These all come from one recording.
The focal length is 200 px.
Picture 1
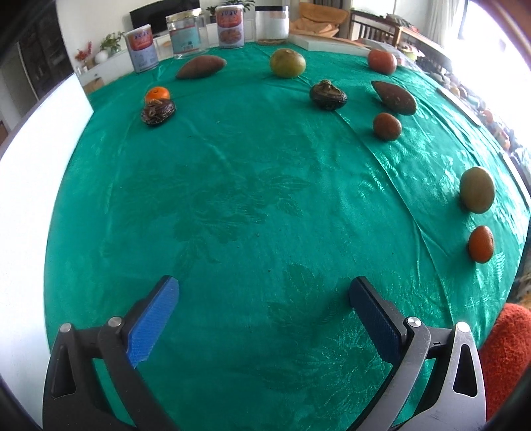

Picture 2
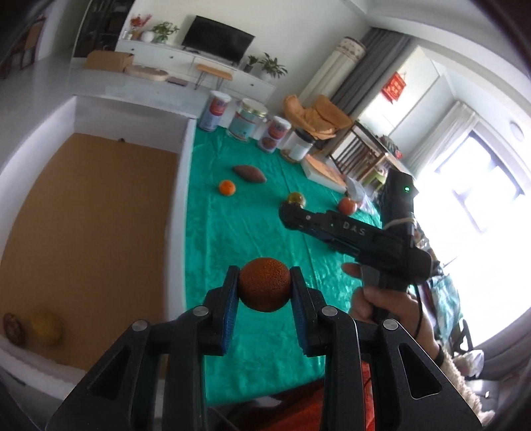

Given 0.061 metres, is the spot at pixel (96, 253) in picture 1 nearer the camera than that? no
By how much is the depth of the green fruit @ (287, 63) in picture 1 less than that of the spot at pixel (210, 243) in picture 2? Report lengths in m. 0.127 metres
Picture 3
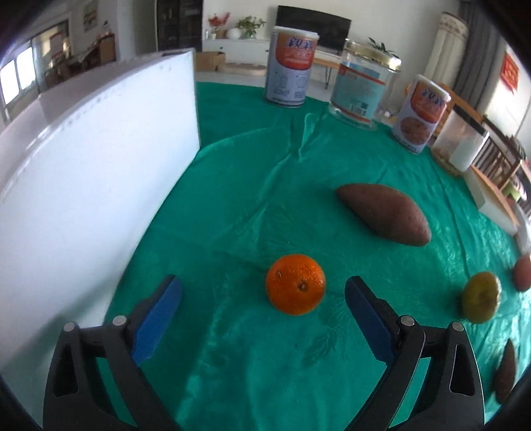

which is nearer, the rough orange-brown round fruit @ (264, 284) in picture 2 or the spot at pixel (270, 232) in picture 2 the rough orange-brown round fruit @ (264, 284) in picture 2
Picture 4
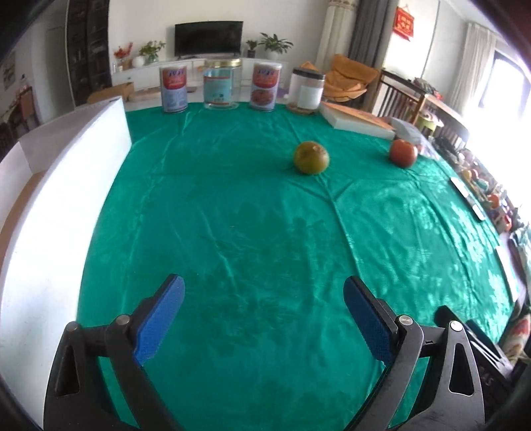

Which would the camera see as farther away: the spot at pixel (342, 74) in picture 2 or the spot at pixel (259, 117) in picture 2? the spot at pixel (342, 74) in picture 2
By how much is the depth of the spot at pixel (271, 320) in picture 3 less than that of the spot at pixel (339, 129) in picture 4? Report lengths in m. 0.331 metres
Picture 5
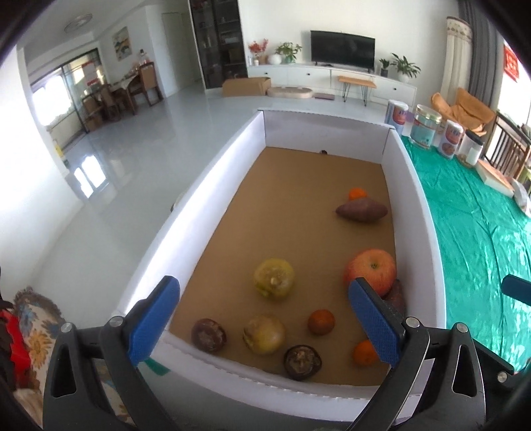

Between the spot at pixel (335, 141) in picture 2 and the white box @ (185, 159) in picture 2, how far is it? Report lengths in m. 2.676 metres
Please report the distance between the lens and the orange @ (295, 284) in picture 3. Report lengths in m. 0.095 metres
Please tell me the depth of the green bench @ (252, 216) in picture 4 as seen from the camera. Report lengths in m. 0.230 metres
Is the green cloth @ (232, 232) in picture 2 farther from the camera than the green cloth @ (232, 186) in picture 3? yes
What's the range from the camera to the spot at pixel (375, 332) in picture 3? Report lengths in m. 0.071 metres
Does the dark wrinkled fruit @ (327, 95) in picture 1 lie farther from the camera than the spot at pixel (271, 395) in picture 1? yes
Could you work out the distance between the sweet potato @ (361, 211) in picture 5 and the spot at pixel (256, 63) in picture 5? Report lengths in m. 3.081 metres
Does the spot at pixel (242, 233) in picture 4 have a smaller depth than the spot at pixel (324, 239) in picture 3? no
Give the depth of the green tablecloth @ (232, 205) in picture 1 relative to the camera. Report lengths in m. 0.138 metres
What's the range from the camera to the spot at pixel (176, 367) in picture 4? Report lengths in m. 0.122 metres
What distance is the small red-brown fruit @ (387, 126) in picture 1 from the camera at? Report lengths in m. 0.163 metres
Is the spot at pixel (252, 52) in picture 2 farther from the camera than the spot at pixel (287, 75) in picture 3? yes
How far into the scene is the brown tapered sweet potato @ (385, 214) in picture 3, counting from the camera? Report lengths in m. 0.128 metres
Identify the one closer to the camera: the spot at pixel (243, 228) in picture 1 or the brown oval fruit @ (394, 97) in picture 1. the spot at pixel (243, 228) in picture 1
